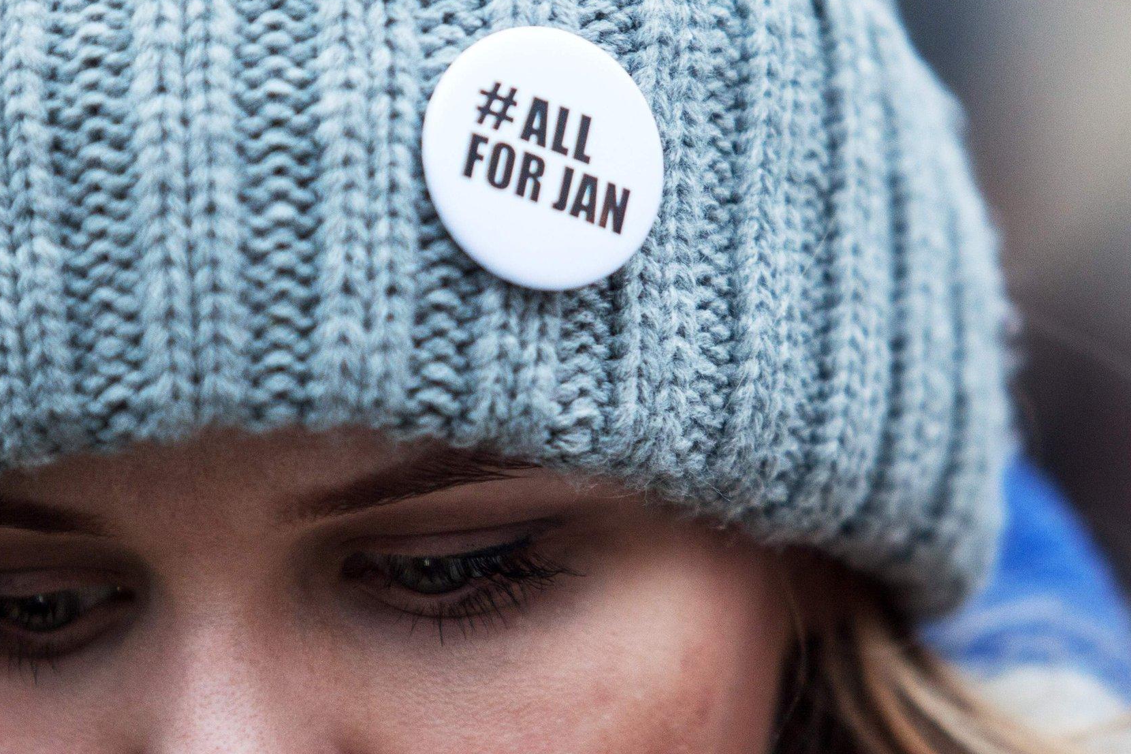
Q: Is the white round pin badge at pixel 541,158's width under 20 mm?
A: No
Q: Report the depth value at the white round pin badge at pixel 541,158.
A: 264 mm
